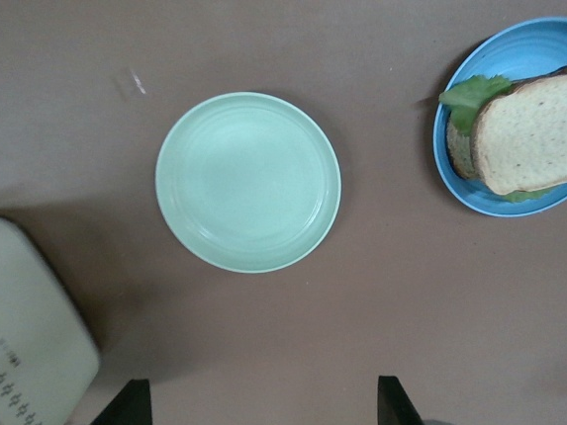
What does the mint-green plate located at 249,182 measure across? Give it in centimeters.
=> 19.9
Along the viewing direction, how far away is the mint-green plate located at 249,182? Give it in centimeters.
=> 42.6
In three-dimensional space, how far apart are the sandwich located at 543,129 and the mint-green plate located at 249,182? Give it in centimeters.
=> 29.6
